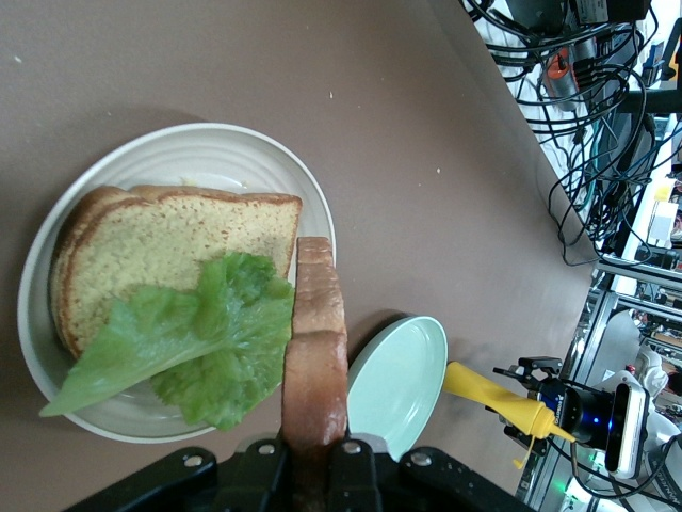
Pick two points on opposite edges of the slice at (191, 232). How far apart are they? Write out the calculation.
Real size: about 14.2 cm
Edges: (51, 287), (286, 195)
Size in pixels = sqrt((286 - 51)^2 + (287 - 195)^2) = 252 px
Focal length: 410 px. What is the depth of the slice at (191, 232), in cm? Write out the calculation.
Distance from the camera = focal length * real size / size in pixels = 410 * 14.2 / 252 = 23.1 cm
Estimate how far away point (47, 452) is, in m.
0.230
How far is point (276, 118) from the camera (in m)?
0.282
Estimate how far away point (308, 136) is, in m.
0.305
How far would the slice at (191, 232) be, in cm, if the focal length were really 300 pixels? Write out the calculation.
Distance from the camera = focal length * real size / size in pixels = 300 * 14.2 / 252 = 16.9 cm
